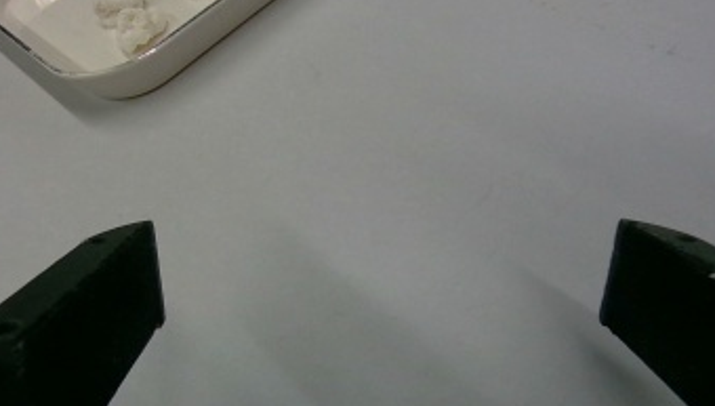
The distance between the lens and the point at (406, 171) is 5 inches.
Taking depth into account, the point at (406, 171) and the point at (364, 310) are 2 inches apart.
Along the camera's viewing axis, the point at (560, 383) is 4 inches out.
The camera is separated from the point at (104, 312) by 3 inches.
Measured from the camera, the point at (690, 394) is 3 inches away.
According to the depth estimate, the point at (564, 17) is 7 inches from the camera.
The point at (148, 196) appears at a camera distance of 6 inches.
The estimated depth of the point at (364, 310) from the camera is 5 inches.
